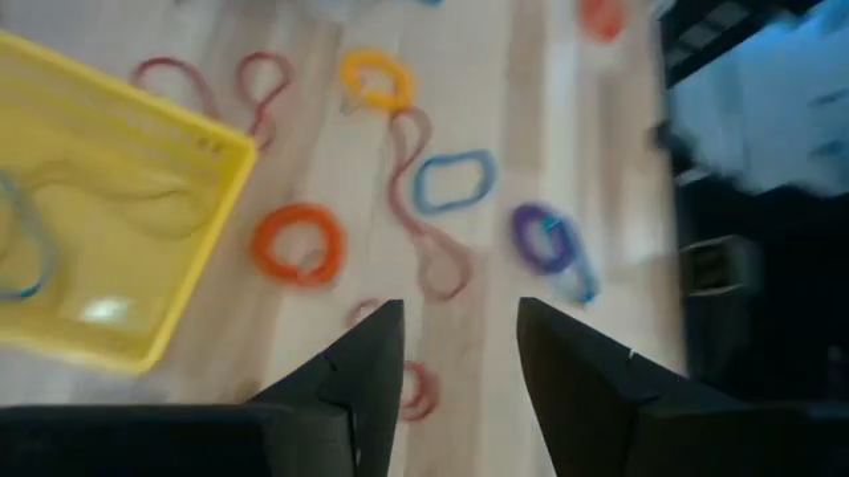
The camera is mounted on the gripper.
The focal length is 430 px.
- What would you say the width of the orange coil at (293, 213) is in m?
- Approximately 0.054 meters
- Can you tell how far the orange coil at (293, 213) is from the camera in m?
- Approximately 0.258 meters
